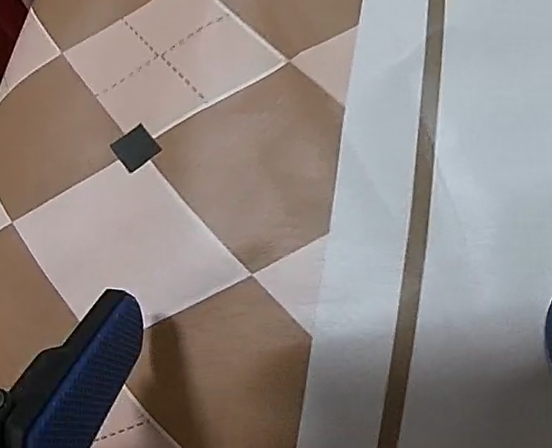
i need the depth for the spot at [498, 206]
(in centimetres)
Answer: 11.9cm.
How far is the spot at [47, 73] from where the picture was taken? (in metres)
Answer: 0.161m.
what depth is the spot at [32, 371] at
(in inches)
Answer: 3.4in.
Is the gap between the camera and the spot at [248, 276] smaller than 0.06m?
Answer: No.
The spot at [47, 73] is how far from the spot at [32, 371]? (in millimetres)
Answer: 114mm.
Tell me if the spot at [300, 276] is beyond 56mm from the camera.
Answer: Yes.
